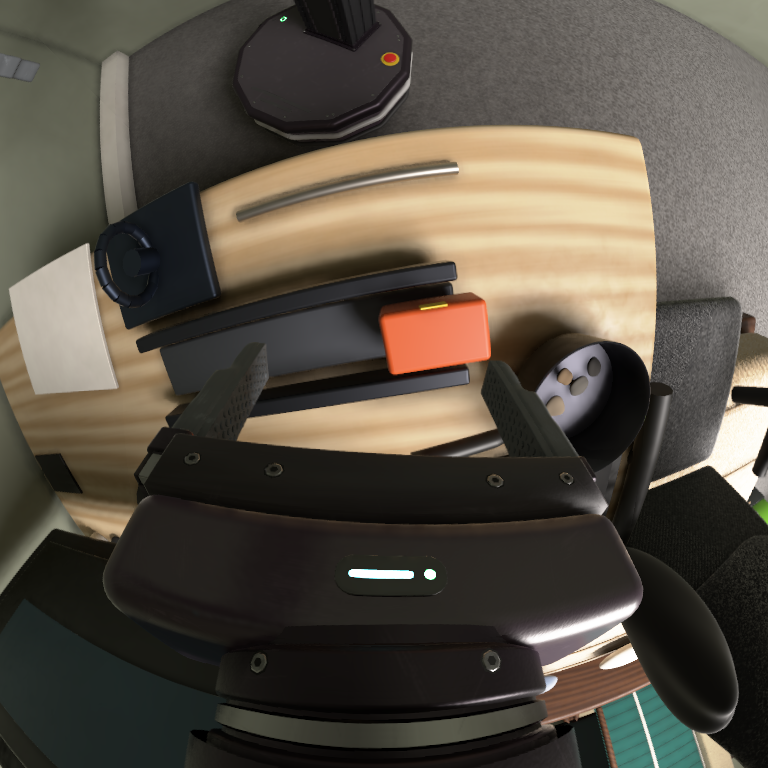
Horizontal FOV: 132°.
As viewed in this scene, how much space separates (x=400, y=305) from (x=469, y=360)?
0.085 meters

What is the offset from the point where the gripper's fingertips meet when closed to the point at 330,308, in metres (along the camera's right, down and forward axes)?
(-0.057, -0.077, 0.201)

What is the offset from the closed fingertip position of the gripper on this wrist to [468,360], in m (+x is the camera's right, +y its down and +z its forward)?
(0.083, -0.014, 0.142)

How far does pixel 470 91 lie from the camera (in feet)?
2.616

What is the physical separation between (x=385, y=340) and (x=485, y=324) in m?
0.093

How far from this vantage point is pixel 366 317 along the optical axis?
1.207 feet

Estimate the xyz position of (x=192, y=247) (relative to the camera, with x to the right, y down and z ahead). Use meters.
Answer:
(-0.237, -0.169, 0.341)

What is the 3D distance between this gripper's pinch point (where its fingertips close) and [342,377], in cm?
22.9

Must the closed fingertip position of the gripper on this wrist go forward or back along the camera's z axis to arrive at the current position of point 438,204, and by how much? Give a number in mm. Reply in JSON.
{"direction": "forward", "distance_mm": 174}

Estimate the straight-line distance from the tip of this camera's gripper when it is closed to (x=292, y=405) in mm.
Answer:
231

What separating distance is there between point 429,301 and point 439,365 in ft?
0.206

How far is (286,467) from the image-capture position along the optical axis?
2.77 inches

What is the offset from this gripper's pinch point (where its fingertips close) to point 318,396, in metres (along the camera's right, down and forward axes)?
(-0.069, 0.022, 0.200)

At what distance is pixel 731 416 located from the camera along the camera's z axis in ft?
2.125

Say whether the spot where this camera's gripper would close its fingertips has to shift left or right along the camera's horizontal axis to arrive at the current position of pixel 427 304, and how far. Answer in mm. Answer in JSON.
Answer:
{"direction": "right", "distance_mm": 42}

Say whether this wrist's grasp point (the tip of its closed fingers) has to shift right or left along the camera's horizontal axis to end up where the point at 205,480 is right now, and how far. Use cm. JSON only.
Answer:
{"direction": "left", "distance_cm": 3.6}

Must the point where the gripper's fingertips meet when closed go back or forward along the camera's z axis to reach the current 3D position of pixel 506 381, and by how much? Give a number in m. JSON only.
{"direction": "back", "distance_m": 0.020}

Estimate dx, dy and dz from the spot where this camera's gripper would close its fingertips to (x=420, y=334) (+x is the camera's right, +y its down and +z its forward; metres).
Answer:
(0.036, -0.037, 0.133)

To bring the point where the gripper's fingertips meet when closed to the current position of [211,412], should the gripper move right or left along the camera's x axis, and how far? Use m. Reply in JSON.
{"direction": "left", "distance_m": 0.056}

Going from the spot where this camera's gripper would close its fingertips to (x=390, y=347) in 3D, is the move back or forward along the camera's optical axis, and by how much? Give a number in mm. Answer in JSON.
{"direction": "forward", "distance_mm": 139}
